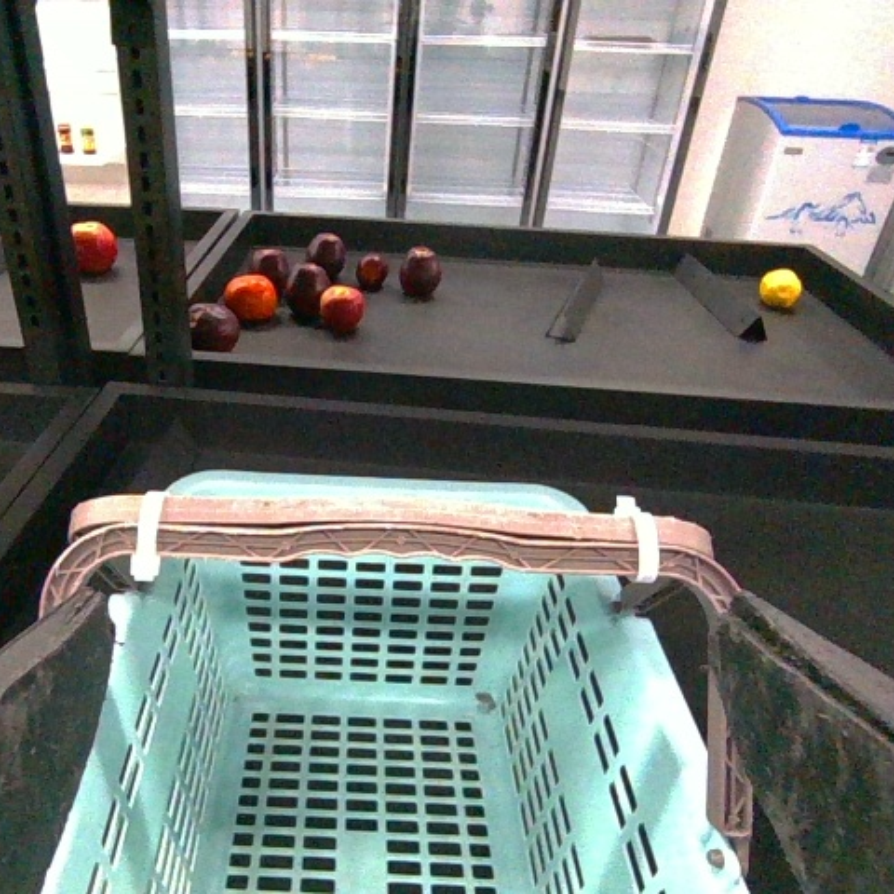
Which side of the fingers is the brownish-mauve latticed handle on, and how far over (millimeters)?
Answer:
left 44
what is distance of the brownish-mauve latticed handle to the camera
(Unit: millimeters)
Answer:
297
